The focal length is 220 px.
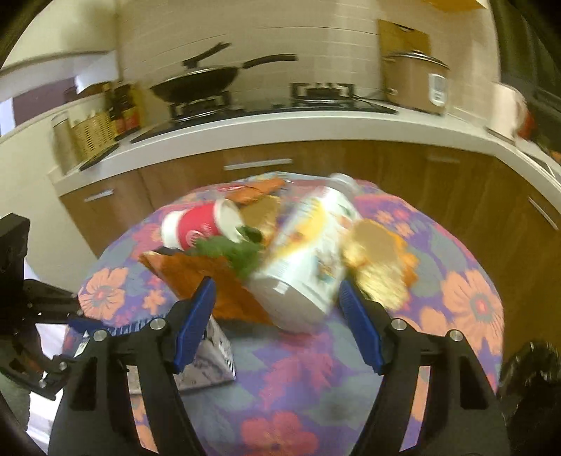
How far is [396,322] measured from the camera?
0.246ft

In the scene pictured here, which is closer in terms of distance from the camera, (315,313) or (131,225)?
(315,313)

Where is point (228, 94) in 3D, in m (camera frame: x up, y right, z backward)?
(0.448, -0.172, -0.609)

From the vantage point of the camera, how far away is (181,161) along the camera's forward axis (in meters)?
0.43

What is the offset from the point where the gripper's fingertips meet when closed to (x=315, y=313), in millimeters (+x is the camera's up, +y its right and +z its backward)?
(-25, 25, -18)

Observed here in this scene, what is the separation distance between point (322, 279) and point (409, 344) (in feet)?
0.32

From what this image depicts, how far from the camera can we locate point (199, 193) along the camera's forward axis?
411 millimetres

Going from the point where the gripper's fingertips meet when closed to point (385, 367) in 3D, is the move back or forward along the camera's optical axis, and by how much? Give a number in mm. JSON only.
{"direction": "back", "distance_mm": 71}

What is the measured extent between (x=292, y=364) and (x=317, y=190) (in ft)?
0.54

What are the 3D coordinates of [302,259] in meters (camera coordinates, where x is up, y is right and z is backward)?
(-0.022, 0.016, -0.155)

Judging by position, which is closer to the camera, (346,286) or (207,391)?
(346,286)

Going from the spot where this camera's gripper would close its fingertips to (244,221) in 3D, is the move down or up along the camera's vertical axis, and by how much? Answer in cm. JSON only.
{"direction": "up", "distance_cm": 4.4}

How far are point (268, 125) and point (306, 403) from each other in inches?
17.05

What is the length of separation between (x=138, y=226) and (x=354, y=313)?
0.40 meters

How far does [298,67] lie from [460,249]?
0.92m

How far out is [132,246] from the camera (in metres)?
0.30

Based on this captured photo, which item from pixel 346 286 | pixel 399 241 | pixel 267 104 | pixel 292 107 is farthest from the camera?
pixel 267 104

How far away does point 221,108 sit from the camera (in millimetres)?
599

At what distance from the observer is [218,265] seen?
140mm

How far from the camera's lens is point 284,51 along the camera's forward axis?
70.2 centimetres

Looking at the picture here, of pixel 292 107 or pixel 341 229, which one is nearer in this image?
pixel 341 229

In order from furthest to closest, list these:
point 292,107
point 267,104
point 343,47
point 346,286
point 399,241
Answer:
1. point 343,47
2. point 267,104
3. point 292,107
4. point 399,241
5. point 346,286

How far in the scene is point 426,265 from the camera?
0.689 feet

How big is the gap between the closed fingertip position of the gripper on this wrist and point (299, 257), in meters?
0.03

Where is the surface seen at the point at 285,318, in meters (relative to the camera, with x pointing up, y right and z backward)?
(-0.070, 0.004, -0.158)

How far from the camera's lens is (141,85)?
0.70 metres

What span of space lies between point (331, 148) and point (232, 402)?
1.520ft
